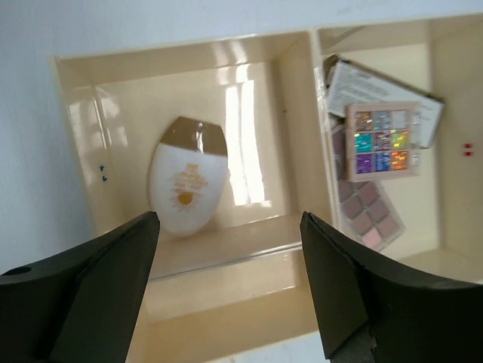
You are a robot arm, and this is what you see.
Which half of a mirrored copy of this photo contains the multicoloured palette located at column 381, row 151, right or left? left
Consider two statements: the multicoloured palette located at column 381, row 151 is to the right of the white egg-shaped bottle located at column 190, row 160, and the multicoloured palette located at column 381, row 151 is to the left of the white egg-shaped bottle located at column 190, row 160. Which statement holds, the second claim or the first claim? the first claim
